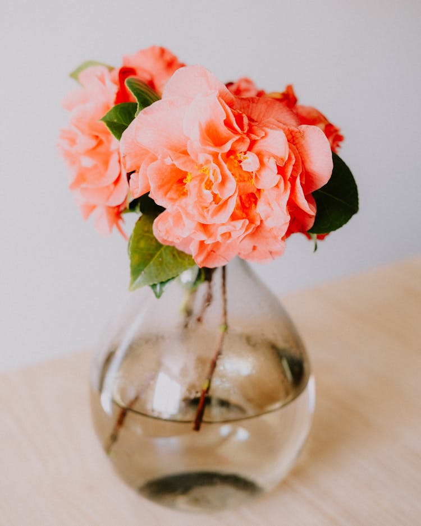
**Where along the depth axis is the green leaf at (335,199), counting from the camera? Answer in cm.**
~47.7 cm.

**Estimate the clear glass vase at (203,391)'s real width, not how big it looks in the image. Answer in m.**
~0.123 m.

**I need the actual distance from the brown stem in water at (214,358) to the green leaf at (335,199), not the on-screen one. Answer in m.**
~0.113 m.

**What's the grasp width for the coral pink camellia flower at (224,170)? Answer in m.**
~0.095 m.

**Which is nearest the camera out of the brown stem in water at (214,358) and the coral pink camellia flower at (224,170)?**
The coral pink camellia flower.

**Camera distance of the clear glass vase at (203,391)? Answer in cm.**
~52.1 cm.

